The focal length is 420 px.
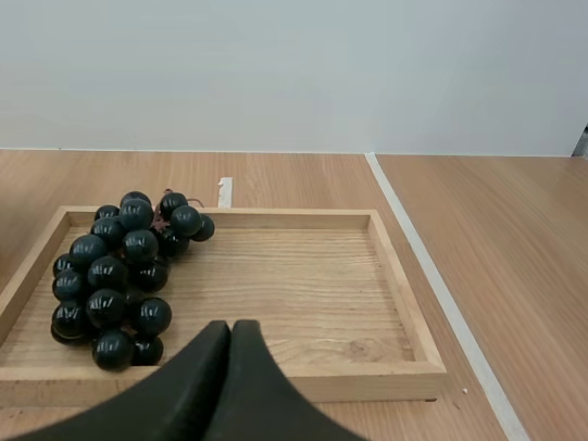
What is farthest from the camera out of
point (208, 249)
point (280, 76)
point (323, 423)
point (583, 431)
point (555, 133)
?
point (555, 133)

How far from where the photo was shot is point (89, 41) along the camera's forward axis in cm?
40.1

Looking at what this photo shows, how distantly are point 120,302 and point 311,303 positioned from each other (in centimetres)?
12.4

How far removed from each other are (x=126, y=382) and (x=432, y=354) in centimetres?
16.8

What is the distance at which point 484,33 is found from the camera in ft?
1.42

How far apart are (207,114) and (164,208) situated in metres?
0.19

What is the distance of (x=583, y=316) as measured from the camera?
0.31m

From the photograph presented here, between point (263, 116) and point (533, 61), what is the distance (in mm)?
295

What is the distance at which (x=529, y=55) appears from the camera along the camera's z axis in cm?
45.2

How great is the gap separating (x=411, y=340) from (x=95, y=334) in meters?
0.18

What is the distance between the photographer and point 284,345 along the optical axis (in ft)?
0.84

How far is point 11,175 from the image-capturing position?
409 mm

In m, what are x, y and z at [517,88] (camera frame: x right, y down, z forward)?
(0.247, -0.146, 0.471)

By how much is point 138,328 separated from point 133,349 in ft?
0.04

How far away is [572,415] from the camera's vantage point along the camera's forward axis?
241mm

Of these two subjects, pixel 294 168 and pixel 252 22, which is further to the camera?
pixel 294 168

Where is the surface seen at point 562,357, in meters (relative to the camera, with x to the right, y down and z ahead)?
(0.173, 0.089, 0.274)

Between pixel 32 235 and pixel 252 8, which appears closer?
pixel 32 235

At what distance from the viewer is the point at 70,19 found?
0.39 metres

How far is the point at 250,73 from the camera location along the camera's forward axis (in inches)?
17.07

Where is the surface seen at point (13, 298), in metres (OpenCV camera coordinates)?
(-0.173, 0.048, 0.252)

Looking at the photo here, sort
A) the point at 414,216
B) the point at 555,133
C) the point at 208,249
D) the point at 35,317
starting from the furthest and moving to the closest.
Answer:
the point at 555,133
the point at 414,216
the point at 208,249
the point at 35,317

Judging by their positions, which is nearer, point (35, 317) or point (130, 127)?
point (35, 317)
